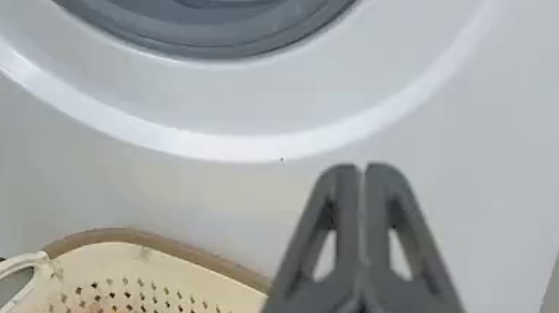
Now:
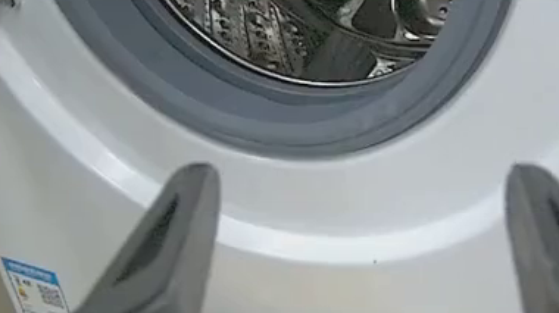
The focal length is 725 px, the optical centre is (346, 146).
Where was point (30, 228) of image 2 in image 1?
out of view
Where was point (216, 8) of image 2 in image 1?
out of view
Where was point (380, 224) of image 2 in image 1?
[287, 124]
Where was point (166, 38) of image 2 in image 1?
out of view
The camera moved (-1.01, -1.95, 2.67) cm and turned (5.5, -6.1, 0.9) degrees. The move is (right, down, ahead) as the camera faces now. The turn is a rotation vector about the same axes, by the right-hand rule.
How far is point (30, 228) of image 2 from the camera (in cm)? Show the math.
Match in image 1: out of view, so can't triangulate
Estimated depth: about 65.3 cm
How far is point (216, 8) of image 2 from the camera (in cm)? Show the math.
Match in image 1: out of view, so can't triangulate
Estimated depth: about 76.9 cm
